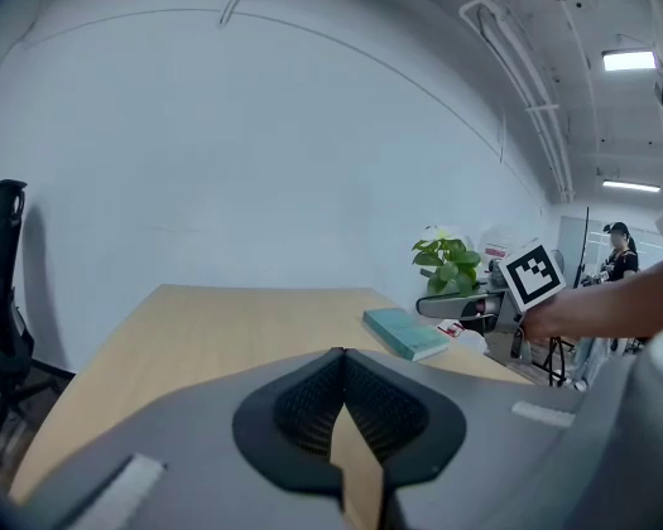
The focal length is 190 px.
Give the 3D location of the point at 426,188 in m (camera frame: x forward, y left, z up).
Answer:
(1.105, -0.613, 0.497)

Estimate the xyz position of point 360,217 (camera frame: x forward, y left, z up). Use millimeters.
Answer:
(968, -151, 248)

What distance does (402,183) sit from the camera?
1024 mm

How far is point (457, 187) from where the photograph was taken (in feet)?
4.04

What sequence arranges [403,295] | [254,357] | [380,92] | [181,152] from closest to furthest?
[254,357]
[181,152]
[380,92]
[403,295]

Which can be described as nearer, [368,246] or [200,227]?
[200,227]

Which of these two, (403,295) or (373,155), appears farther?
(403,295)

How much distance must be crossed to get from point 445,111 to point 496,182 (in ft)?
3.34

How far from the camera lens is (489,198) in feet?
4.78

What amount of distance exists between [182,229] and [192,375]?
61.8 cm

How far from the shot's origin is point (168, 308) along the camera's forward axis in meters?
0.49

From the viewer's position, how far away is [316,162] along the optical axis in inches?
32.07

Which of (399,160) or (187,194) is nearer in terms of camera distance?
(187,194)

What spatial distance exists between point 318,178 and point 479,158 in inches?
60.85

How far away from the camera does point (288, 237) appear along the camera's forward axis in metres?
0.85

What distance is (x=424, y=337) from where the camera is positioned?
50.8 cm

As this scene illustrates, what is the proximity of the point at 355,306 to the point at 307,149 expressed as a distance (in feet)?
2.38

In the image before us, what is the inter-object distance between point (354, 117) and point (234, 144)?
0.60 metres

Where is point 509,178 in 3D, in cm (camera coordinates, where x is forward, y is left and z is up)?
(159.4, -207.6, 100.9)

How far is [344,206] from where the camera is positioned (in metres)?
0.92

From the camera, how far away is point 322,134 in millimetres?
790

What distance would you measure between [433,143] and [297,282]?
1.25 meters

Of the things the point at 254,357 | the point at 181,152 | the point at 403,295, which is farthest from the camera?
the point at 403,295
